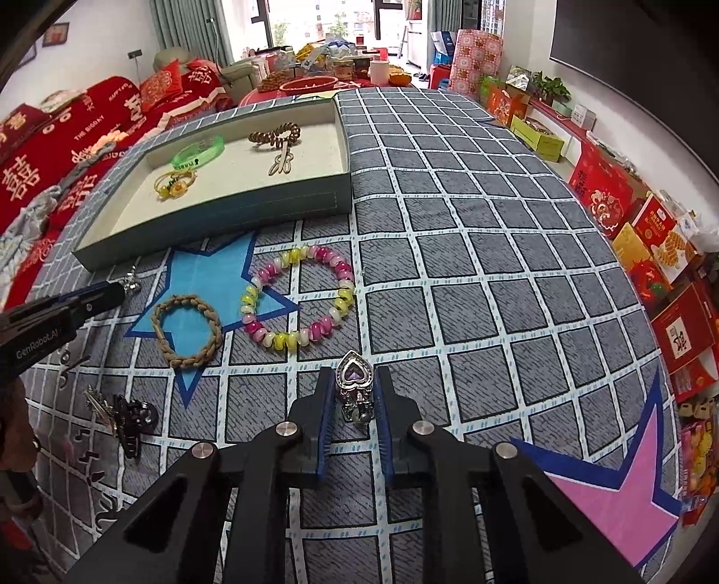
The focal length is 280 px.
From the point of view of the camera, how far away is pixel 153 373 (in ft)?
0.456

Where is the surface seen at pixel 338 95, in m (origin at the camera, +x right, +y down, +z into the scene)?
(-0.025, -0.382, 0.391)

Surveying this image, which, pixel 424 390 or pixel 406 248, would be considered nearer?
pixel 424 390

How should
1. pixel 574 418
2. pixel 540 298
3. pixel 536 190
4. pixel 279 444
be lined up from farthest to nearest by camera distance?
pixel 536 190, pixel 540 298, pixel 574 418, pixel 279 444

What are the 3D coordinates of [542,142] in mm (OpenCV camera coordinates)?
(1208, -1045, 1213)

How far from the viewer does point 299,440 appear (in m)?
0.071

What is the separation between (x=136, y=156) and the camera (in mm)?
368

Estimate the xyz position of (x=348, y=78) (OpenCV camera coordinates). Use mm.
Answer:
(-13, -947, 856)

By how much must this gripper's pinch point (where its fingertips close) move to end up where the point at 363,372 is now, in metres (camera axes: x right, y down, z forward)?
(0.004, -0.005, 0.000)

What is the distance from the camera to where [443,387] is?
12.9cm

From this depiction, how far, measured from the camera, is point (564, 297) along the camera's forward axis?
5.94 inches

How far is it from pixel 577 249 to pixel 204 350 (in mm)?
287

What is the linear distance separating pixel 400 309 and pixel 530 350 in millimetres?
82

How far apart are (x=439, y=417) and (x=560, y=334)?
0.319 feet

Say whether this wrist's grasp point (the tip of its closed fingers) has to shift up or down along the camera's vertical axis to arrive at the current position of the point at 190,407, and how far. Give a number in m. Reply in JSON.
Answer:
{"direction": "down", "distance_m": 0.019}

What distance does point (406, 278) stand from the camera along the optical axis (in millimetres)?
163

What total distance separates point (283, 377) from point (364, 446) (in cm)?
5.4

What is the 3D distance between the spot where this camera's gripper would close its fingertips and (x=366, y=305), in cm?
4.7

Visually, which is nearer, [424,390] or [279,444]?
[279,444]

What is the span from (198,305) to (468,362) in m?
0.163

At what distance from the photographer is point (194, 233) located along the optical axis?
0.190m

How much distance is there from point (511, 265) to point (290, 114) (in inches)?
12.34

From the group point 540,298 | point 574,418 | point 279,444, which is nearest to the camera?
point 279,444

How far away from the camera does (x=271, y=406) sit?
129mm

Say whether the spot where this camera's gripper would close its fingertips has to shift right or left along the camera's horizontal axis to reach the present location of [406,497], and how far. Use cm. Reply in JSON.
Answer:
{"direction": "right", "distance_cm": 2.3}

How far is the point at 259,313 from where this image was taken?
0.158 metres

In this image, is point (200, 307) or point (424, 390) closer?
point (424, 390)
